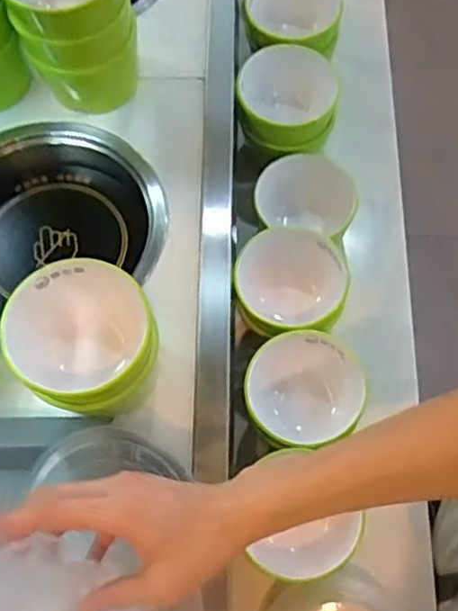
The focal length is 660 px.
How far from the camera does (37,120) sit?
0.718m

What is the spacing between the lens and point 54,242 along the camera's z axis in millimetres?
689

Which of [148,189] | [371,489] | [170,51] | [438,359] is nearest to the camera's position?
[371,489]

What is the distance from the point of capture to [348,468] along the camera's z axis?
39.9cm

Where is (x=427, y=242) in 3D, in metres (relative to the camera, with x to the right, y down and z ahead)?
(0.479, -0.144, 1.572)

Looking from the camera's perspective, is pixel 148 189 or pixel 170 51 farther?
pixel 170 51

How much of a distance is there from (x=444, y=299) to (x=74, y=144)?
3.622ft

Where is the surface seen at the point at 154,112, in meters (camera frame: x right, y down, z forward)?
(-0.074, -0.197, 0.713)

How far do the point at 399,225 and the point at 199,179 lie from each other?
262 millimetres

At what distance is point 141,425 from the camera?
1.822 feet

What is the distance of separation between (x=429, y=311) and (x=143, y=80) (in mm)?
1044

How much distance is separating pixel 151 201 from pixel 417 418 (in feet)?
1.194

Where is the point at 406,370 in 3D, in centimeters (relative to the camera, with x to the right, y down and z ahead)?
(19.3, 7.2, 70.0)

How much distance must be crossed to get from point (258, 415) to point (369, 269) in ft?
0.823

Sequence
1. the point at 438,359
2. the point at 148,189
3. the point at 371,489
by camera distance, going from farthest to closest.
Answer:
1. the point at 438,359
2. the point at 148,189
3. the point at 371,489

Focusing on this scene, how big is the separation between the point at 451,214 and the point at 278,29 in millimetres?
904

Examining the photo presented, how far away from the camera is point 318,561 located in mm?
596

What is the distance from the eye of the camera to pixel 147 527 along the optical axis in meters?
0.390

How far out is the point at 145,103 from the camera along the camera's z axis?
28.12 inches

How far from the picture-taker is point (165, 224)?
64.5 centimetres

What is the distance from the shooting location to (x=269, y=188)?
729 mm

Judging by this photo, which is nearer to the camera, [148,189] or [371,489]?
[371,489]

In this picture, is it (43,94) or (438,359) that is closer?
(43,94)
